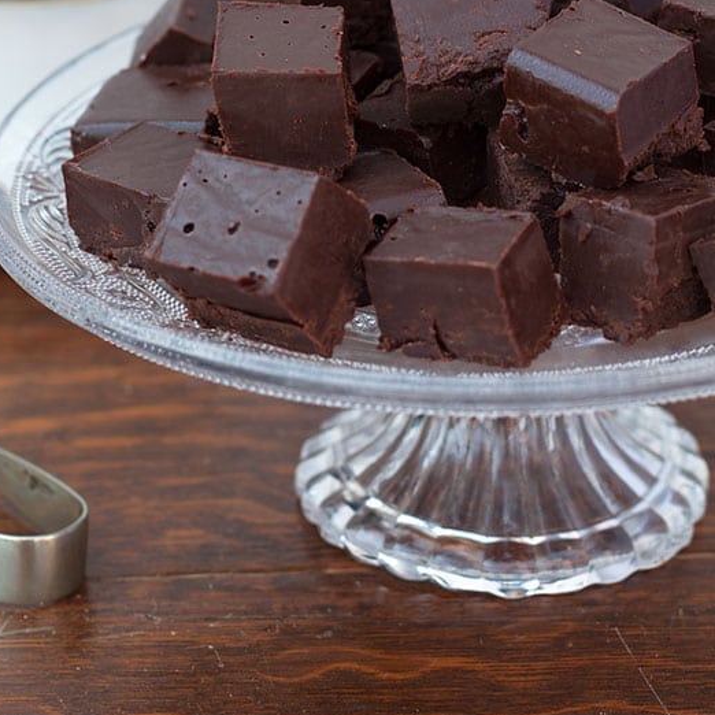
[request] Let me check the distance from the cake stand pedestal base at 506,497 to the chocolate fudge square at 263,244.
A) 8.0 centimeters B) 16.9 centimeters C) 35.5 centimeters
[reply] A
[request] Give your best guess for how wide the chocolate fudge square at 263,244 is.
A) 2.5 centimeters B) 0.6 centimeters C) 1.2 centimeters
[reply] A
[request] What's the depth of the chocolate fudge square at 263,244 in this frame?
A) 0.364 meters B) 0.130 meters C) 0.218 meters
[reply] A
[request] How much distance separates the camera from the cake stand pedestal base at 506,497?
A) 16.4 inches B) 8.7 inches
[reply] A
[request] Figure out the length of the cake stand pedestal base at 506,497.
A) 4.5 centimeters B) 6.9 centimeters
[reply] B
